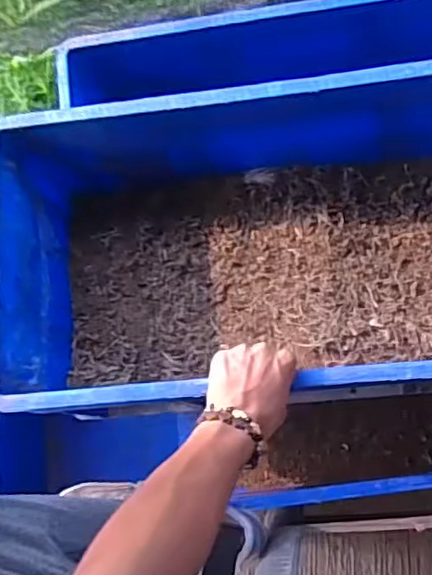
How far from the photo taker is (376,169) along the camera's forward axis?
31.88 inches

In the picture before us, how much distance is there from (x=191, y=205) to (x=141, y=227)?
7.4 cm

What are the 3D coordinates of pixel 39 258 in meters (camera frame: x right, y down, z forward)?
(-0.210, -0.030, 0.798)

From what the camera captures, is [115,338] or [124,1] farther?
[124,1]

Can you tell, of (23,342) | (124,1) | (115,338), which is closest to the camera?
(23,342)

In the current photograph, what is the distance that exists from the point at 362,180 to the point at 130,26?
0.410 m

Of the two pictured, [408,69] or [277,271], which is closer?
[408,69]

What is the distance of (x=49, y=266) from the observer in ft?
2.686

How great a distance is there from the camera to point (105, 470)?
1.050 m

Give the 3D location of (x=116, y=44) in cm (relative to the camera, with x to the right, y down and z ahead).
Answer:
(-14.1, -35.9, 100.3)

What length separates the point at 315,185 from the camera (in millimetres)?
802

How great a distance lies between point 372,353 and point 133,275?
0.336 metres

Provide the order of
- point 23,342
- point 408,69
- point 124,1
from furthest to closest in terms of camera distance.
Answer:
point 124,1
point 23,342
point 408,69

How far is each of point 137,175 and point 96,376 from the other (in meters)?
0.272

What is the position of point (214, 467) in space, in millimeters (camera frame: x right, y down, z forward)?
(0, 135, 445)

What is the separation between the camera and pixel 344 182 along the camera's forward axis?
0.804 metres

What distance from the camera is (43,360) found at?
76.5cm

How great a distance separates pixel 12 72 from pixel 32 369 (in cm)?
52.8

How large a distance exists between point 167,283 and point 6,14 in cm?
56.0

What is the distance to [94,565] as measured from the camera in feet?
1.100

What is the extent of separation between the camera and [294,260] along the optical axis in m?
0.786

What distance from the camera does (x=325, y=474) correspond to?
2.973ft
